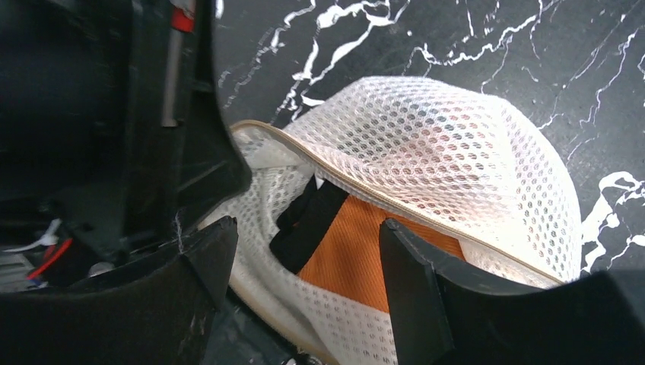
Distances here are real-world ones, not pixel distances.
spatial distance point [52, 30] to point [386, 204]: 5 in
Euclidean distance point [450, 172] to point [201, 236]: 4 in
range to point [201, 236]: 5 in
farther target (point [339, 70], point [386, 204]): point [339, 70]
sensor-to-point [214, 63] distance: 5 in
